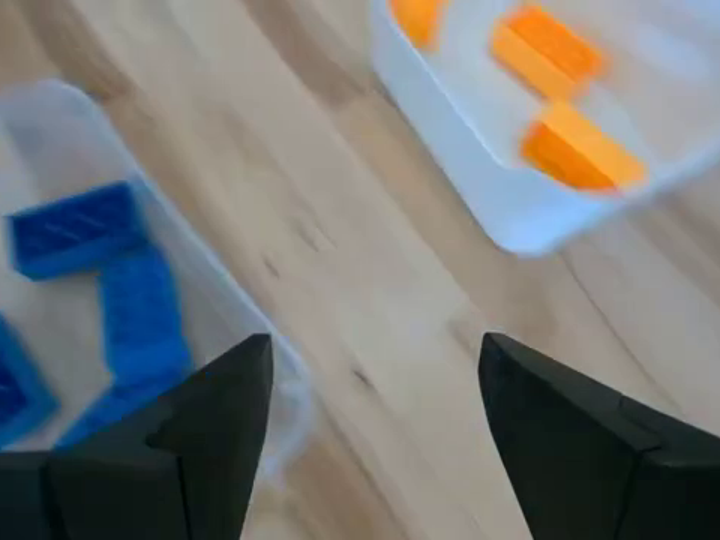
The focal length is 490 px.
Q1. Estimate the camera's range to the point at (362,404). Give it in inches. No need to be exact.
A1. ~10 in

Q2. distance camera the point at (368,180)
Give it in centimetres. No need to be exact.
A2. ~29 cm

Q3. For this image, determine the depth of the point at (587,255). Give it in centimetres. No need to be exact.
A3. ~28 cm

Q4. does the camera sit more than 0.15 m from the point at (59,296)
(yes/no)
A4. Yes

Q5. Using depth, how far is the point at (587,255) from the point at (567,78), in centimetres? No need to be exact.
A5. ~11 cm

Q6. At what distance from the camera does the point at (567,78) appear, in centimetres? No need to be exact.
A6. ~29 cm

